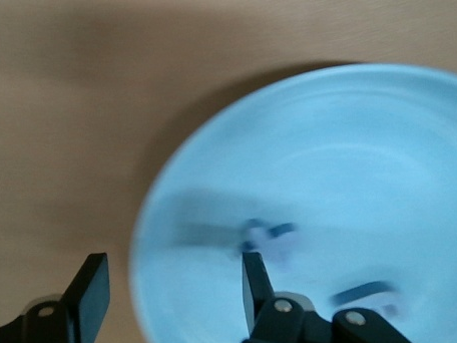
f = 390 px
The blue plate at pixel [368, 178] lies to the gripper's right.
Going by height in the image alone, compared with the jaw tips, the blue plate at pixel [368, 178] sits higher.
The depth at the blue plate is 7 inches.
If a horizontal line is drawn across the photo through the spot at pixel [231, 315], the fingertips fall above it.
